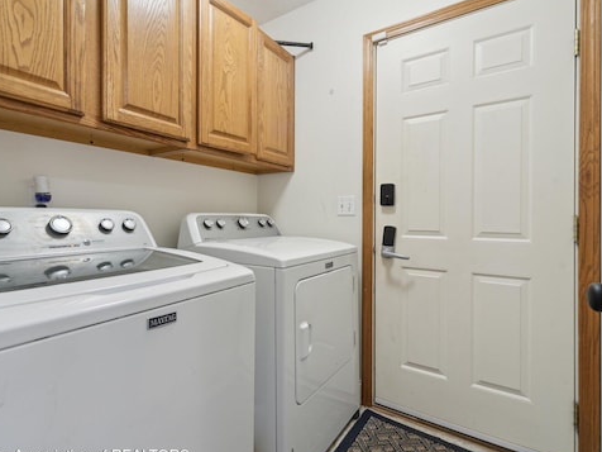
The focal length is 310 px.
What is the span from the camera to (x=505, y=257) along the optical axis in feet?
5.26

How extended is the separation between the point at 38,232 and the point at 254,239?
102cm

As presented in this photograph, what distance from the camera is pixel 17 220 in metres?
0.94

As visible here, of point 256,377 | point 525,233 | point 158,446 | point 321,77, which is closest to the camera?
point 158,446

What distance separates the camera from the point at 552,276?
1.52 m

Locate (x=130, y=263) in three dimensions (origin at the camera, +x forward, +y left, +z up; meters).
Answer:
(0.97, 0.57, -0.13)

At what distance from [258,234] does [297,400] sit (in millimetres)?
985

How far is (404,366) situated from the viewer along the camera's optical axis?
1849 millimetres

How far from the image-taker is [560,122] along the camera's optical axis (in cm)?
147

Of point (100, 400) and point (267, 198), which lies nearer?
point (100, 400)

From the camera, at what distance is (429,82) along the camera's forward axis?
1726mm

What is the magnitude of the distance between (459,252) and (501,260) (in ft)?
0.57

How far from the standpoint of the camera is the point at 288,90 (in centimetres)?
209

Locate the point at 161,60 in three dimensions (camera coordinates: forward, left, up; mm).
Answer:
(1218, 606, 716)

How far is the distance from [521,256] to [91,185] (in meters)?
2.06

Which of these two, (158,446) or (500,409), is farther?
(500,409)

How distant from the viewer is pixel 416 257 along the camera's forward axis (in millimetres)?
1795

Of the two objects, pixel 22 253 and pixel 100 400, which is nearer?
pixel 100 400

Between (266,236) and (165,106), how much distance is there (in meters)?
1.05

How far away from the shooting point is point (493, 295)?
64.2 inches

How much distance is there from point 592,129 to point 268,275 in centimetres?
146

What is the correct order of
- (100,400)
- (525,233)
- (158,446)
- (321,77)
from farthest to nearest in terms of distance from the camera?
1. (321,77)
2. (525,233)
3. (158,446)
4. (100,400)

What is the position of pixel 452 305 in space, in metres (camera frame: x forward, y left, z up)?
(1.72, -0.77, -0.41)
